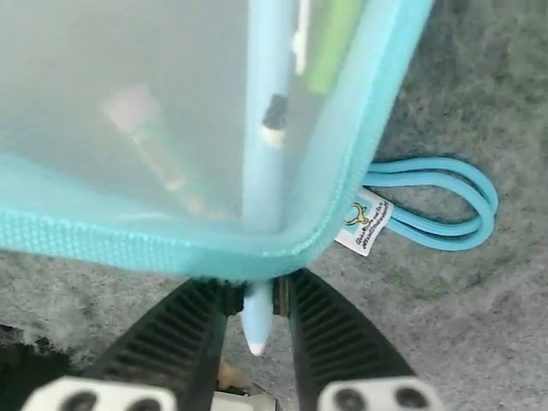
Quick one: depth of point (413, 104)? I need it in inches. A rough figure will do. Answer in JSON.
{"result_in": 6}
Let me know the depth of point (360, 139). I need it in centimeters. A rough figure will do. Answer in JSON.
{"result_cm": 12}
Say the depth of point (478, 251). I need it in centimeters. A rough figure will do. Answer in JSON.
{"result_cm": 20}
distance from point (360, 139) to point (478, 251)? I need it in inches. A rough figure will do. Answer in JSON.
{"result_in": 5}
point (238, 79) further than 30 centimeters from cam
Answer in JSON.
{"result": false}
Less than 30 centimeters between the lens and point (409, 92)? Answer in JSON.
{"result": true}
